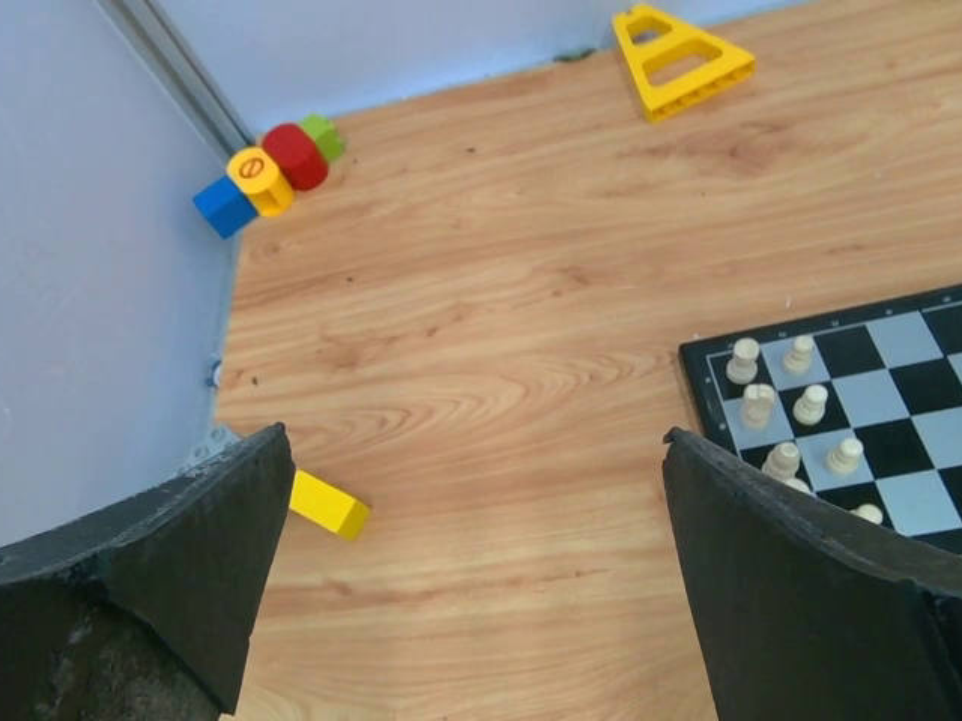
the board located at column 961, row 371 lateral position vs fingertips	27 cm to the right
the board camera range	37 cm
